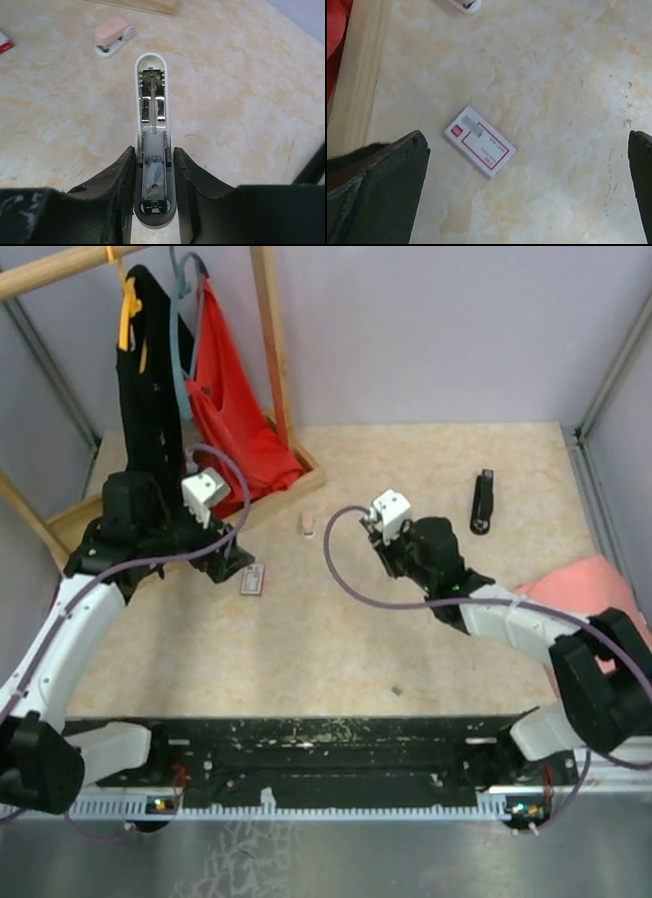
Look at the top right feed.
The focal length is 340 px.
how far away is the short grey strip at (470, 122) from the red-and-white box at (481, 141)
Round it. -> 2 cm
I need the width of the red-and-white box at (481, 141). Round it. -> 4 cm
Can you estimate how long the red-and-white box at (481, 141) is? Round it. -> 7 cm
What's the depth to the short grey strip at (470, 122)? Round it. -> 35 cm
